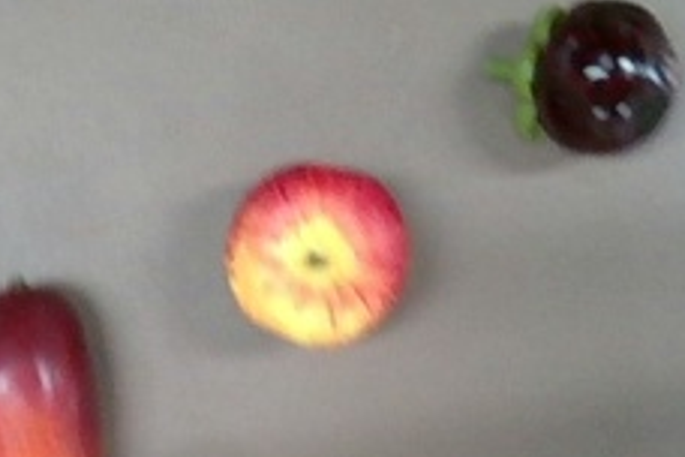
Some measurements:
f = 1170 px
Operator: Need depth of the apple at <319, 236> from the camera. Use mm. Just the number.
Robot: 454
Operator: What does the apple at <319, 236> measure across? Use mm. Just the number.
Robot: 73
